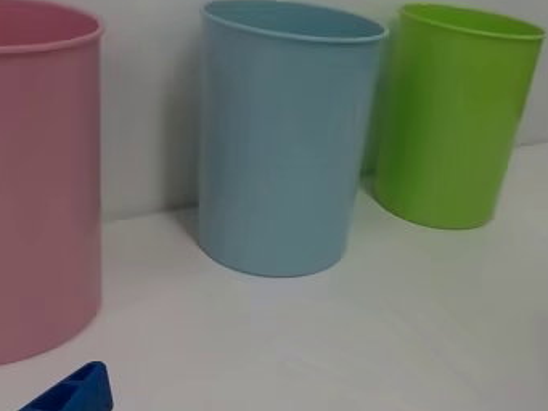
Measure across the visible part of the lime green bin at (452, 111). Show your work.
Actual size ≈ 25.3 cm
Edge pixels: (415, 224), (474, 10)
Size in pixels = √((474 - 415)² + (224 - 10)²) = 222 px
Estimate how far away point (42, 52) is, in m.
0.350
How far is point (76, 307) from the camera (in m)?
0.440
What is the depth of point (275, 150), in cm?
49.3
